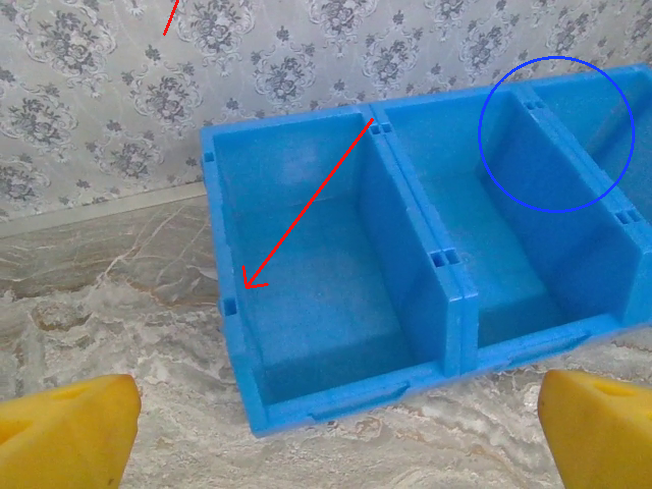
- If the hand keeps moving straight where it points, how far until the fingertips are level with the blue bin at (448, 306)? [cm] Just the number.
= 14.9
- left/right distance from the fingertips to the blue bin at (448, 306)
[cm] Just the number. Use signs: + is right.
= 7.3
